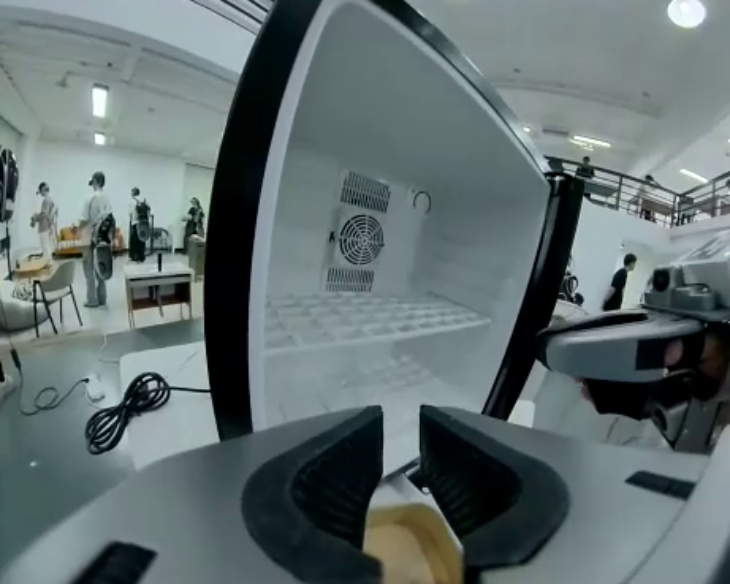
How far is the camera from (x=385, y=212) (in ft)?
1.27

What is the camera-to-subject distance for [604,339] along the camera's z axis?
9.4 centimetres

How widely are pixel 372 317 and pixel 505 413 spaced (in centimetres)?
32.8

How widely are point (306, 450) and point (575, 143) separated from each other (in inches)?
254.05

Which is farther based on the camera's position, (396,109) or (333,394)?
(333,394)

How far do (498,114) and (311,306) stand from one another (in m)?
0.29

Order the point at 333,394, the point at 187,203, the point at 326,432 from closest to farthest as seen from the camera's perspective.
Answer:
the point at 326,432
the point at 333,394
the point at 187,203

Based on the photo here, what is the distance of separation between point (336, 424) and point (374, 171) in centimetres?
35.8

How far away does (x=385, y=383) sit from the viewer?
0.42 metres

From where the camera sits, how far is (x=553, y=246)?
12.05 inches

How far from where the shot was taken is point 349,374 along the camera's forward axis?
43.4 cm

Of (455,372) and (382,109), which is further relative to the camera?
(455,372)

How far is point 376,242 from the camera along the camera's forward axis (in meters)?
0.38

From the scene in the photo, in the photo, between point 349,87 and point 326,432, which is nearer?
point 326,432

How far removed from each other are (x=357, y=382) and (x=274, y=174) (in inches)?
15.01

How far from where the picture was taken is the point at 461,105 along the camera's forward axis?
16.5 cm

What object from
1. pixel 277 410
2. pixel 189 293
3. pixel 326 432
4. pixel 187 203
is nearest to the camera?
pixel 326 432

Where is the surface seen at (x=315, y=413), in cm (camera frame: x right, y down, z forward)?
(-7.4, 17.5, 32.5)

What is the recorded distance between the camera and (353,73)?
0.497 feet

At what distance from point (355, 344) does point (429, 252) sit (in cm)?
30.6

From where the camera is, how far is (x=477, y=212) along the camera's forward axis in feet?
1.25

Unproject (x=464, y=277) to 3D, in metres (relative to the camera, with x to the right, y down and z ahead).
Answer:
(0.180, -0.026, 0.407)

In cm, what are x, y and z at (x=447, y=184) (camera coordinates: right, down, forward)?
(15.2, -20.6, 41.1)
